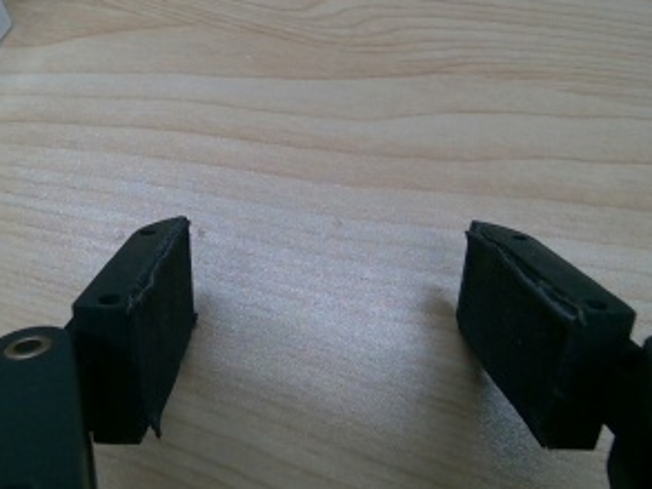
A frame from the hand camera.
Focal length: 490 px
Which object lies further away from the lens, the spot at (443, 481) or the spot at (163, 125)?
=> The spot at (163, 125).
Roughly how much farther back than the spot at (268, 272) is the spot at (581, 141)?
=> 26 millimetres.
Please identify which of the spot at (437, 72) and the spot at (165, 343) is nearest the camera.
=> The spot at (165, 343).
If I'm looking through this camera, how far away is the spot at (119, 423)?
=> 67 millimetres.
